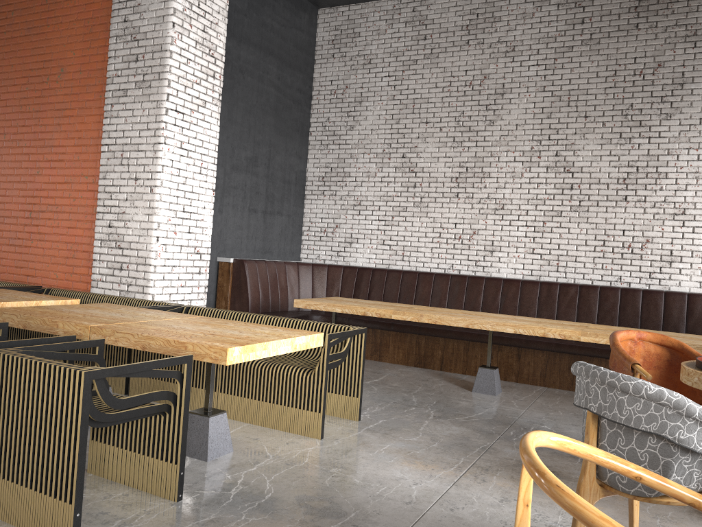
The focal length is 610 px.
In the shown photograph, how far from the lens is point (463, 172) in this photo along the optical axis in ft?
26.7

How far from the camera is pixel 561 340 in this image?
265 inches

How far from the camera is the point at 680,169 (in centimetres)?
699

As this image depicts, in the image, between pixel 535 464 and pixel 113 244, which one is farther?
pixel 113 244

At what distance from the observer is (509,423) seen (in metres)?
4.95

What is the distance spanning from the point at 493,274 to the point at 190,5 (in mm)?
4784

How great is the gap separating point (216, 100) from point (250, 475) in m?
4.26

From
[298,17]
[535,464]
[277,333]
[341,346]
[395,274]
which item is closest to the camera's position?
[535,464]

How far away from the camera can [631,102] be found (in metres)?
7.25

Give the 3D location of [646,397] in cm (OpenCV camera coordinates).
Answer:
(107, 53, 220)

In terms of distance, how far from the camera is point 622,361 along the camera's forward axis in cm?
373

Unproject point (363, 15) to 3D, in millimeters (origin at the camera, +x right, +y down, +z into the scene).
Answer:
(186, -3450, 8908)

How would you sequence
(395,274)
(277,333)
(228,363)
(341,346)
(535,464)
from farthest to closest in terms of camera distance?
(395,274) > (341,346) > (277,333) > (228,363) > (535,464)

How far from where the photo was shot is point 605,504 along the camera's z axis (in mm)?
3356

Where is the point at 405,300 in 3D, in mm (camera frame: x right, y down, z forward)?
(705, 635, 7861)

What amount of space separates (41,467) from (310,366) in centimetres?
212

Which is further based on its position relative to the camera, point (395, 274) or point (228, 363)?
point (395, 274)

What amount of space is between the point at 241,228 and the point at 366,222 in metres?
1.86

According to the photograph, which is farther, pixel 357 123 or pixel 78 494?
pixel 357 123

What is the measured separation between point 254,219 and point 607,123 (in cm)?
459

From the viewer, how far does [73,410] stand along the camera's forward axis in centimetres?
249

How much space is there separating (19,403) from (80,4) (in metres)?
5.20

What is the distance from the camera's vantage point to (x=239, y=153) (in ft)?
25.4
